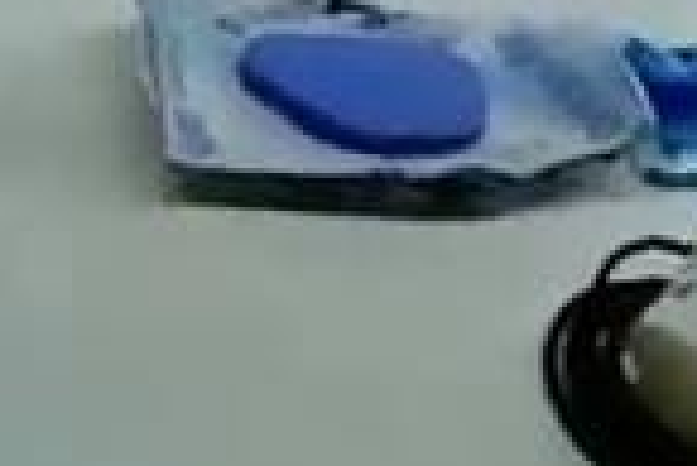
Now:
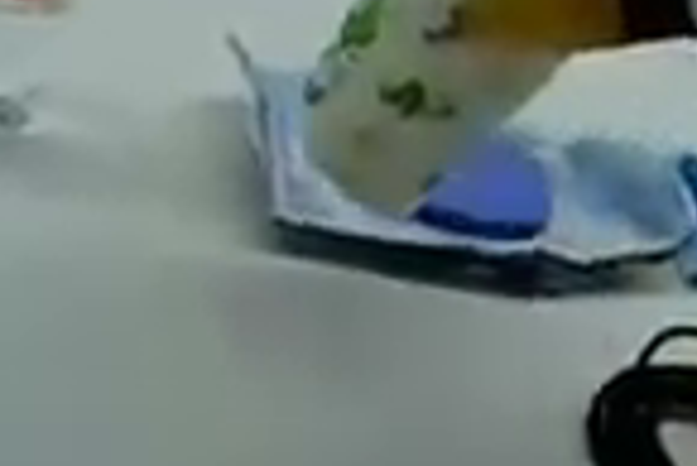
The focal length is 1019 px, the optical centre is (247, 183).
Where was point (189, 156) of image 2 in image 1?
[74, 101]
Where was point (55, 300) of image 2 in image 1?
out of view
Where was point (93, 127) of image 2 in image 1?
out of view
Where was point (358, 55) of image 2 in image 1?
moved
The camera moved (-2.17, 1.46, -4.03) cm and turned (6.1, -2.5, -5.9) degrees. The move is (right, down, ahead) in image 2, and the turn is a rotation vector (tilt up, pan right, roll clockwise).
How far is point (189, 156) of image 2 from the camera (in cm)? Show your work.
Same point in image 1: (74, 101)
Lens distortion: small
Corrected for the turn = (74, 101) rotated by (-6.1, 2.5, 5.9) degrees = (124, 195)
Shift in x = 124 - 189 = -65 px
Pixels from centre = 124 - 247 = -123 px
Depth = (focal length × move right - pixels from centre × move ahead) / shift = (1019 × (-2.17) - (-123) × (-4.03)) / (-65) = (-2211.23 - 495.69) / (-65) = -2706.92 / (-65) = 41.6 cm
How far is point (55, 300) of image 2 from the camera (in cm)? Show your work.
Same point in image 1: out of view, so can't triangulate
Estimated depth ≈ 32.3 cm
